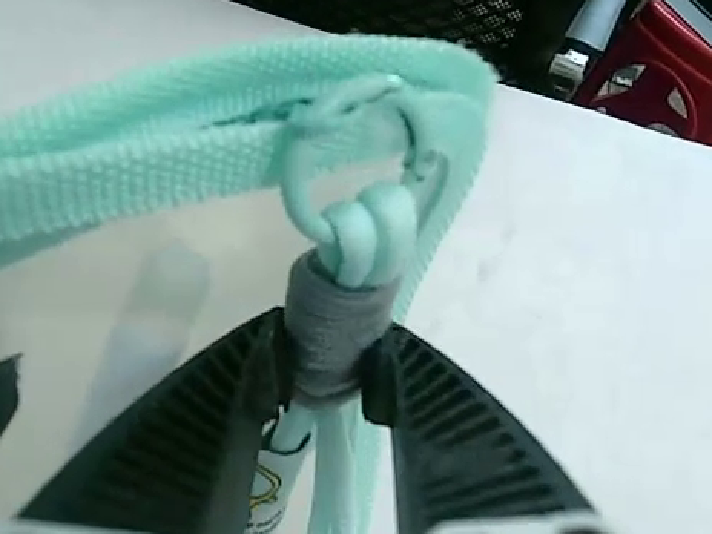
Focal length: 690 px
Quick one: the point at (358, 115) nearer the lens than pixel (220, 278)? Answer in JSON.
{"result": true}
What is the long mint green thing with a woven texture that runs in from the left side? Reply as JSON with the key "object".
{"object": "fabric strap"}
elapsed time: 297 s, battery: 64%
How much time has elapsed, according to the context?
The elapsed time is 297 s.
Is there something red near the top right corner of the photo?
Yes, there is a red object near the top right corner.
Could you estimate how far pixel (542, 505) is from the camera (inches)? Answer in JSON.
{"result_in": 3.4}
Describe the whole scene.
Two black ribbed gripper fingers hold a grey band wrapped around a mint green cord, which is looped through a ring. A mint green woven strap runs behind it, over a white surface. Along the top edge there are a dark mesh object and a red object with holes in it.
